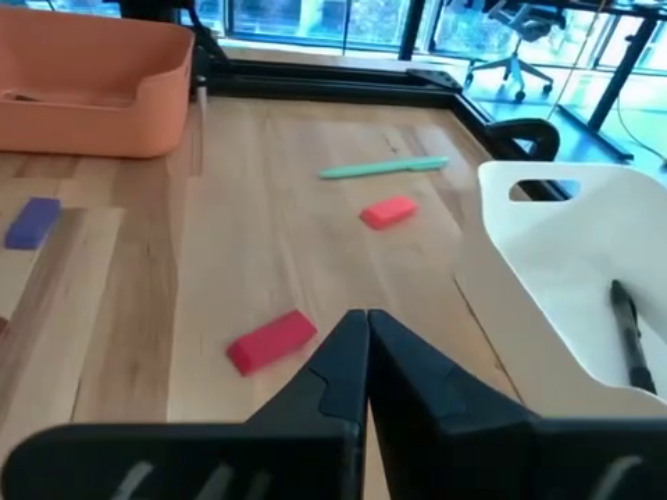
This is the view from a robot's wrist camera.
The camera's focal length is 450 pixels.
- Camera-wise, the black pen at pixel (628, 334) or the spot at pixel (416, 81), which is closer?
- the black pen at pixel (628, 334)
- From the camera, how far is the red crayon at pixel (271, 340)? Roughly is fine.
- ~25 centimetres
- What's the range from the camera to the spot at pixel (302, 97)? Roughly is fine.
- ~54 centimetres
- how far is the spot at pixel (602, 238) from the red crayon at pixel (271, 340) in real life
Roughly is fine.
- ~26 centimetres
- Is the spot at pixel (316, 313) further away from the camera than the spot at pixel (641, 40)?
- no
